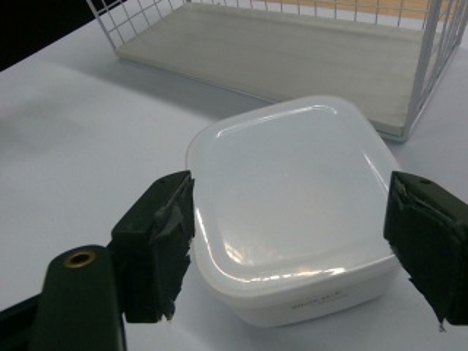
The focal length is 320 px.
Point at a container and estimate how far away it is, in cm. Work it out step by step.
Position in the image: (291, 164)
Endpoints: (288, 103), (303, 319)
Size in the image = sqrt((303 - 288)^2 + (319 - 103)^2) = 217 px
Physical size ≈ 13.3 cm
Depth = focal length * physical size / size in the image = 320 * 13.3 / 217 = 19.6 cm
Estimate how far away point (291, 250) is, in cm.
14.7
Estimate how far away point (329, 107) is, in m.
0.205
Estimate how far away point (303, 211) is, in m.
0.159
